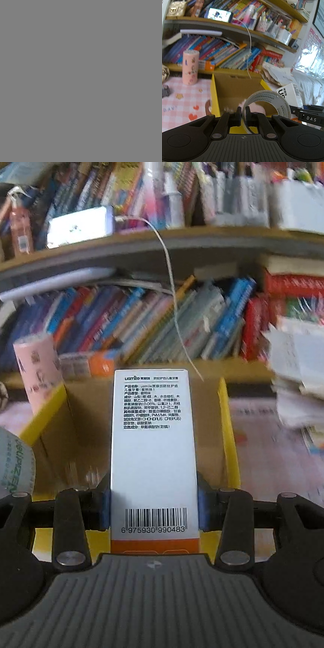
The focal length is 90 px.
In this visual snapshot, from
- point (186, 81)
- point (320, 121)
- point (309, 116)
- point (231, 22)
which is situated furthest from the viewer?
point (231, 22)

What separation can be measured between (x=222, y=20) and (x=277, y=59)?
1.697ft

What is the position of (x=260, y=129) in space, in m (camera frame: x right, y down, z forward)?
(0.015, 0.040, 0.069)

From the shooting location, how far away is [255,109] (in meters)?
0.317

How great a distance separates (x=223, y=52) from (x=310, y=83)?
131.1cm

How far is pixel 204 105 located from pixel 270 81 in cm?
42.3

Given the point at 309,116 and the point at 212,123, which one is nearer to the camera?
the point at 212,123

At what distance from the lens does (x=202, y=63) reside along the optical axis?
1.630 ft

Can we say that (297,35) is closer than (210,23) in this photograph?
No

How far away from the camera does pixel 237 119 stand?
3.75 inches

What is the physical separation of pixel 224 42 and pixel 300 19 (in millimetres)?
619

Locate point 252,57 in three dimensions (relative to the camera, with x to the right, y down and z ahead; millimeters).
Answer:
(70, -166, 647)

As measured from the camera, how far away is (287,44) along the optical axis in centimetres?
57.7

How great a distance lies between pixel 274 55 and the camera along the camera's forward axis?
699mm

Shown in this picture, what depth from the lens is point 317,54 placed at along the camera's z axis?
120.2cm

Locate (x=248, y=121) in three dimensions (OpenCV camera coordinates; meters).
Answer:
(0.006, 0.044, 0.095)

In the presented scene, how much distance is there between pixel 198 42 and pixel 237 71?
0.320m

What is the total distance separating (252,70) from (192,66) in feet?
1.461

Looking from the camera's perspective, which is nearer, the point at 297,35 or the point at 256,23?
the point at 256,23

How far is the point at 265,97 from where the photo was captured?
0.524 feet

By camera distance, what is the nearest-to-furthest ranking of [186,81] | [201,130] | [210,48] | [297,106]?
[201,130] → [297,106] → [186,81] → [210,48]

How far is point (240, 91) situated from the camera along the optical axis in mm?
443

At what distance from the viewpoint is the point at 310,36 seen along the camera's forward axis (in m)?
0.936
